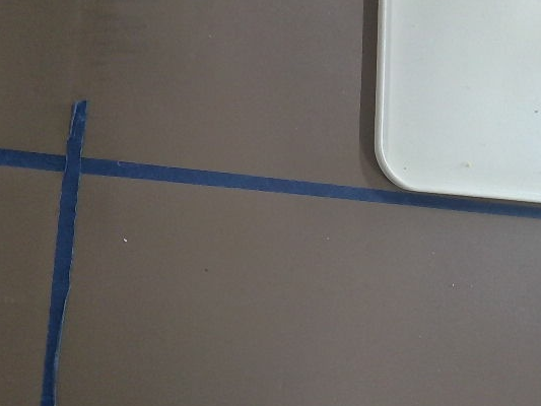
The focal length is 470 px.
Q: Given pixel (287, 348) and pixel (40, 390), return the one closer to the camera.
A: pixel (40, 390)
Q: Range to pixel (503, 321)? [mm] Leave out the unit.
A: 375
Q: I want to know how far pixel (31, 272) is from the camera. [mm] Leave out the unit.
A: 277
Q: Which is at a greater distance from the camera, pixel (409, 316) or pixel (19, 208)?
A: pixel (409, 316)
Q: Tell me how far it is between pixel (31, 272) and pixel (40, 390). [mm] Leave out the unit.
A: 68
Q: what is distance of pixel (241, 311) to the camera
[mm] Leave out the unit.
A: 312
